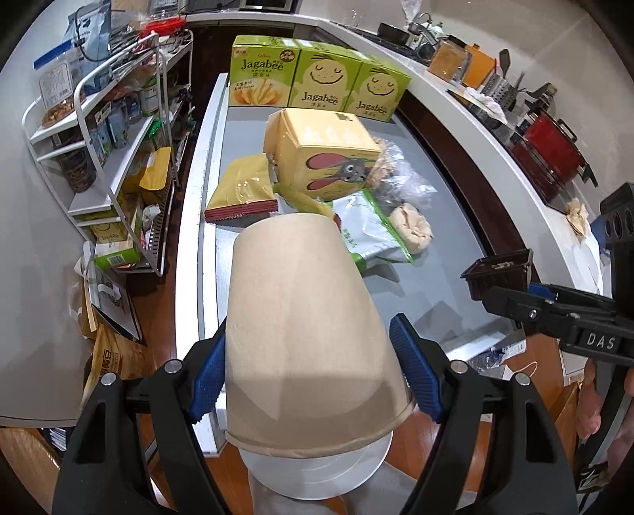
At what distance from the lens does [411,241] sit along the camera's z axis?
0.785 feet

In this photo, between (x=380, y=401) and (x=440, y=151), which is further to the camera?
(x=440, y=151)

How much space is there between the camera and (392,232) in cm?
21.4

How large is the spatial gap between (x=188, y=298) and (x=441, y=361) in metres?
0.166

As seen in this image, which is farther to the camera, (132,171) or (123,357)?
(132,171)

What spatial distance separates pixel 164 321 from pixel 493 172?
102.7 centimetres

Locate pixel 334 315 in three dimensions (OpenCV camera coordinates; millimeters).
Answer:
(7, 19, 80)

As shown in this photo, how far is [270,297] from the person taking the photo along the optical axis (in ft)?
0.266

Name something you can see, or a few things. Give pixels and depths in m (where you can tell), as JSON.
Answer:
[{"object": "wire shelf rack", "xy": [111, 139]}, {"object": "tan paper cup", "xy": [305, 325], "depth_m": 0.076}, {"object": "yellow snack packet", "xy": [242, 190], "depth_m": 0.202}, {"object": "grey table", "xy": [428, 285], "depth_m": 0.243}]

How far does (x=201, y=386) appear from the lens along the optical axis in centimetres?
6.7

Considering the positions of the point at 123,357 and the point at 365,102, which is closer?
the point at 365,102

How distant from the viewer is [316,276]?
3.32 inches

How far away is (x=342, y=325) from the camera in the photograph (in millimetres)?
80

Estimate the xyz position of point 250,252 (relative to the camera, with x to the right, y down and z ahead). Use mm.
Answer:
(-25, -2, 91)

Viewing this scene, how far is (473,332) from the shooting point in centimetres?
22.6

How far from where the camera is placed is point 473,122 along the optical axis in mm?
260

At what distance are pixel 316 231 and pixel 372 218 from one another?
13.9cm

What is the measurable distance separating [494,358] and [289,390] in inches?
43.80
